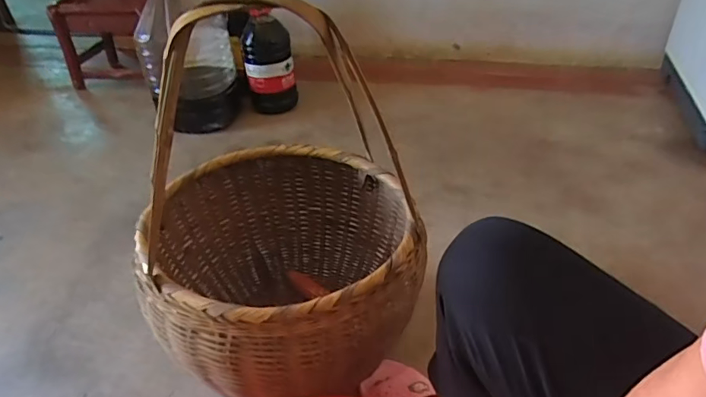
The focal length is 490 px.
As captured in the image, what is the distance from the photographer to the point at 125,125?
153.1 centimetres

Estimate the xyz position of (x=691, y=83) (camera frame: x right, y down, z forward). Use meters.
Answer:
(1.091, -0.372, 1.584)

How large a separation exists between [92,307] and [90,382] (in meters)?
0.172

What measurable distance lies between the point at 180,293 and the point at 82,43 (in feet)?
6.146

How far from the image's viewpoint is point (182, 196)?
82.5 cm

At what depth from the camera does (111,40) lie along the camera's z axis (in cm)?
180.6

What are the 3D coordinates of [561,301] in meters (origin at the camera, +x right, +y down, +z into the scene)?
(0.174, 0.086, 0.410)

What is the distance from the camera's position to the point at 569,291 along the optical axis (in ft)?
1.338

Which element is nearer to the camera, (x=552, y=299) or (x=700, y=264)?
(x=552, y=299)

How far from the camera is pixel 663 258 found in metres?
0.998

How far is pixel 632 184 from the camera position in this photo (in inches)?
47.44

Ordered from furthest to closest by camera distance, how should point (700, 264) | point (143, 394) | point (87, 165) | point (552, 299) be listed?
point (87, 165)
point (700, 264)
point (143, 394)
point (552, 299)

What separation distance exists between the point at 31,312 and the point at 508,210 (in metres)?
1.022

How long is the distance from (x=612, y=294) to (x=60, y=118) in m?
1.657

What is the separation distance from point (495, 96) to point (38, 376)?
4.793ft

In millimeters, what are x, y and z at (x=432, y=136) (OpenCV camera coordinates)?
(226, -177, 1393)

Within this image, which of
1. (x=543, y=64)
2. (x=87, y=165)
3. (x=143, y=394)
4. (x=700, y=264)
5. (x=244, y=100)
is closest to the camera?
(x=143, y=394)

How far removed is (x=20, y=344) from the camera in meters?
0.902

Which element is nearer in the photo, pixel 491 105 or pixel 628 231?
pixel 628 231

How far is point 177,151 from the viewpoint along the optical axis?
136.5 centimetres

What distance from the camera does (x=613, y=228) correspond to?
108.3 centimetres

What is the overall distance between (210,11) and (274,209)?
48.2 centimetres

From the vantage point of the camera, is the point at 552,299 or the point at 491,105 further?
the point at 491,105
